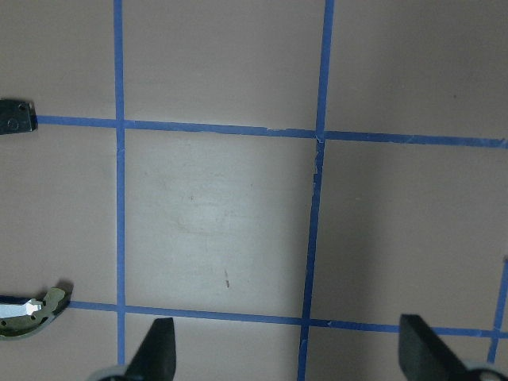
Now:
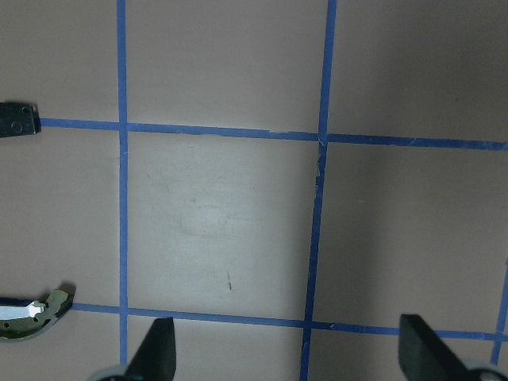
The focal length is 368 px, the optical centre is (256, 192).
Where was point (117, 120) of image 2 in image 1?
[114, 117]
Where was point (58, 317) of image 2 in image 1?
[55, 315]
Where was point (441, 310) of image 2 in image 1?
[439, 308]
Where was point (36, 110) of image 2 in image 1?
[32, 107]
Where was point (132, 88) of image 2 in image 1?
[129, 85]
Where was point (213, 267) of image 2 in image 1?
[211, 264]
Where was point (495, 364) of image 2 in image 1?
[492, 362]
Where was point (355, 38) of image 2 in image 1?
[352, 35]
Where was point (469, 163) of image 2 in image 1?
[467, 160]
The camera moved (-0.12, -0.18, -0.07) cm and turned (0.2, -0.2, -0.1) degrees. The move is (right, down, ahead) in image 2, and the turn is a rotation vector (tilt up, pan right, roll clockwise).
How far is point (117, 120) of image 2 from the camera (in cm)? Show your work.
Same point in image 1: (114, 117)
Lens distortion: small
Without the rotation = (114, 117) rotated by (-0.2, 0.2, 0.1) degrees = (116, 118)
Parallax in y = 118 − 120 = -2 px, too small to triangulate
Estimated depth ≈ 44.5 cm
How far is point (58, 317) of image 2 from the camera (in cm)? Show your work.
Same point in image 1: (55, 315)
Lens distortion: small
Without the rotation = (55, 315) rotated by (-0.2, 0.2, 0.1) degrees = (56, 316)
Parallax in x = 56 − 58 = -2 px, too small to triangulate
Estimated depth ≈ 47.2 cm
